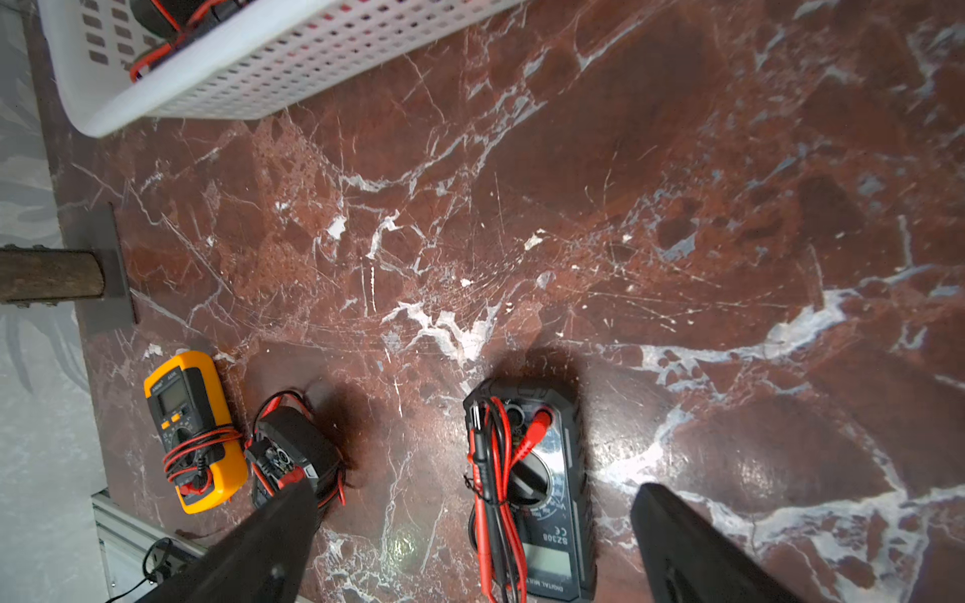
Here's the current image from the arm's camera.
If you removed whichever of the yellow multimeter at (192, 433) or the slim black multimeter at (533, 470) is further left in the image, which would remain?
The slim black multimeter
Would shifting the gripper slightly rightward, as seen by the camera, bring it nearer to the small black multimeter at (292, 443)?
No
To slide the slim black multimeter at (533, 470) toward the yellow multimeter at (192, 433), which way do I push it, left or right, from the camera's view?
Left
Suppose the picture is shown in a mirror. Does the small black multimeter at (292, 443) then appear on the left?
No
